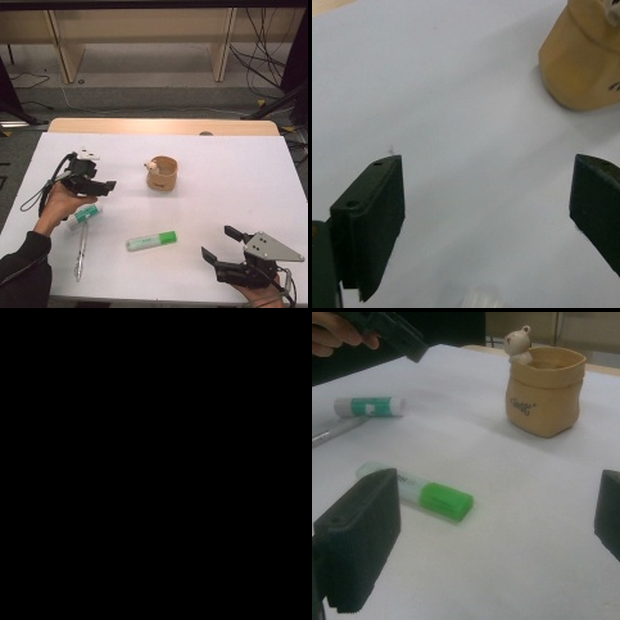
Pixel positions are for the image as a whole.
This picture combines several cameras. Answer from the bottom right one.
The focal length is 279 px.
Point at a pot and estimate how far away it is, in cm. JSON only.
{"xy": [546, 389], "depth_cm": 27.4}
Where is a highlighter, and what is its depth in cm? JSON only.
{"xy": [425, 496], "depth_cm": 23.2}
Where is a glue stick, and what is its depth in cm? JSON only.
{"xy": [370, 407], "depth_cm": 37.0}
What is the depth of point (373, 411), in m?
0.372
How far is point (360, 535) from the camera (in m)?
0.069
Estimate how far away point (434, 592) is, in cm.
18.0
